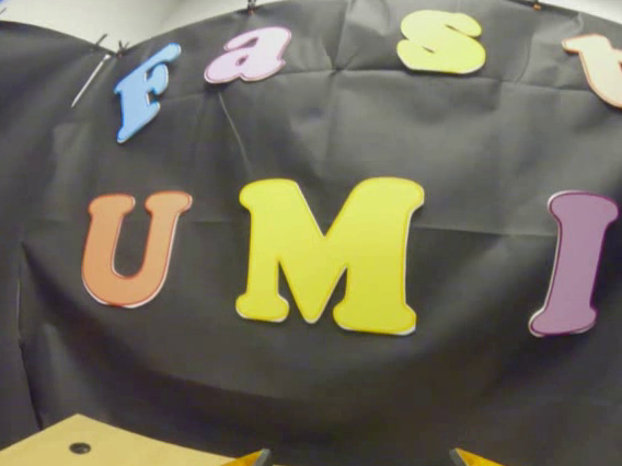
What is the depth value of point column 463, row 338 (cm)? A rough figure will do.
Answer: 55 centimetres
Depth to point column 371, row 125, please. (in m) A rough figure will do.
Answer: 0.70 metres
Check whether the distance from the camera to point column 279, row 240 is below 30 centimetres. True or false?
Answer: false
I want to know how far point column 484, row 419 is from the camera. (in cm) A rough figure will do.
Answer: 54 centimetres
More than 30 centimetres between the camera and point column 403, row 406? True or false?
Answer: true
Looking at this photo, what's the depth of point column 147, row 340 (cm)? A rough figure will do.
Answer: 70 centimetres
